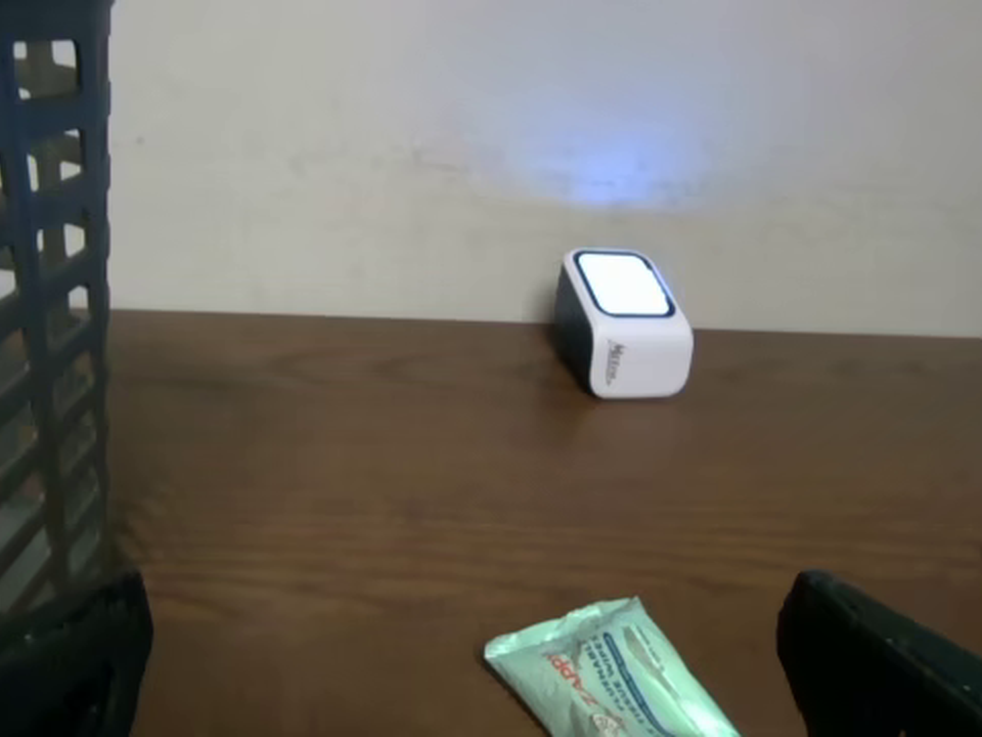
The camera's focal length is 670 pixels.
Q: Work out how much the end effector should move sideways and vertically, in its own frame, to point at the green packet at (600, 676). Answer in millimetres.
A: 58 mm to the right, then 158 mm down
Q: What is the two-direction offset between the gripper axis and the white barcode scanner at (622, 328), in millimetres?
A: 126 mm to the right, then 126 mm down
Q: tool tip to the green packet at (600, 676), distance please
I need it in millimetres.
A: approximately 204 mm
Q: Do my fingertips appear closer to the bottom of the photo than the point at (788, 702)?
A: no
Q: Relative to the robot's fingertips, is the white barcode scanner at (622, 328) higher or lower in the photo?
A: higher
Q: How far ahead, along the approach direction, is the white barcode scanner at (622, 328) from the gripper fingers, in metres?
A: approximately 0.407 m
